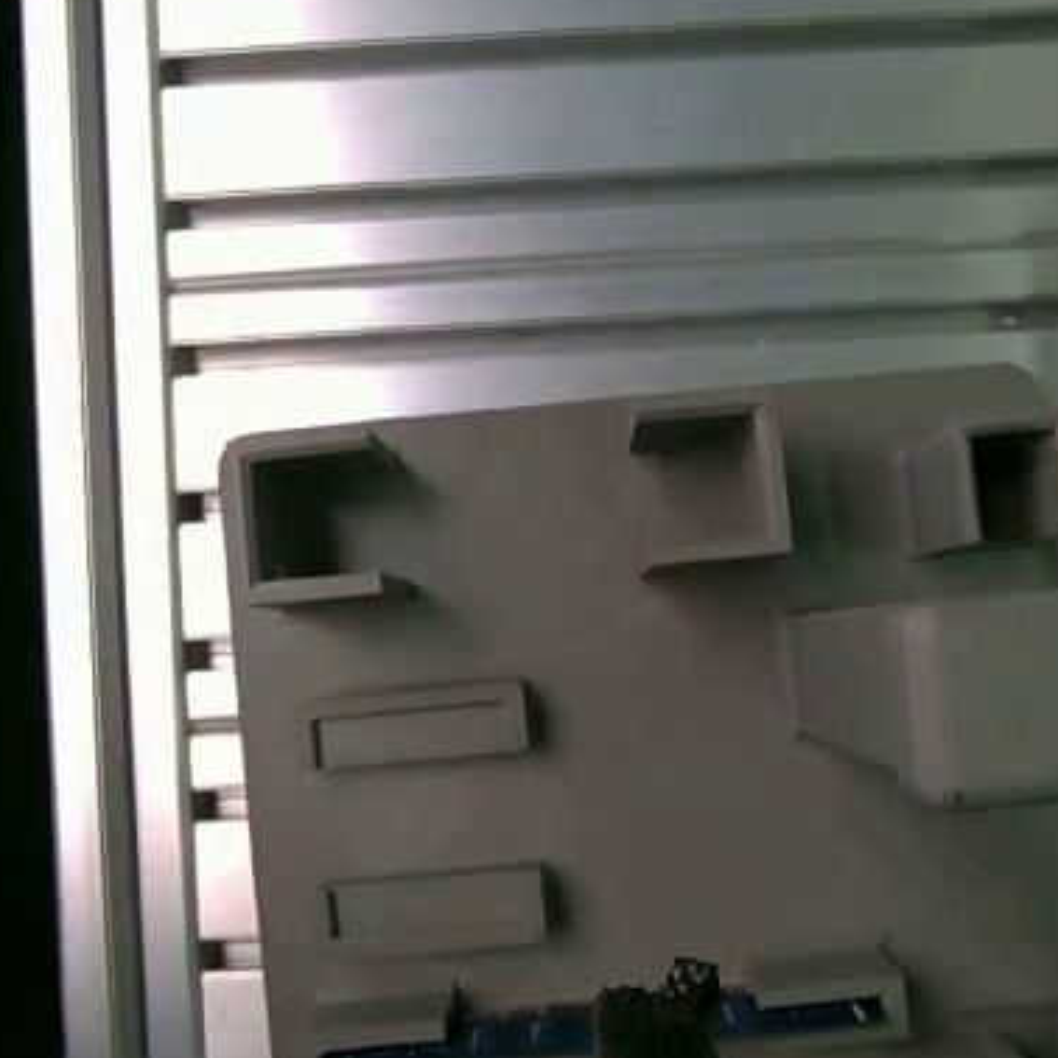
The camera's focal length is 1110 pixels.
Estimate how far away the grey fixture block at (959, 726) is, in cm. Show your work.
Physical size ≈ 2.8 cm
Endpoints: (946, 601), (968, 807)
Size in the image = √((968 − 946)² + (807 − 601)²) = 207 px
Depth = focal length × physical size ÷ size in the image = 1110 × 2.8 ÷ 207 = 15.0 cm
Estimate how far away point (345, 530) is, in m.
0.290
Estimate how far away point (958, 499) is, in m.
0.251
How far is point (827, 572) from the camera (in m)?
0.289
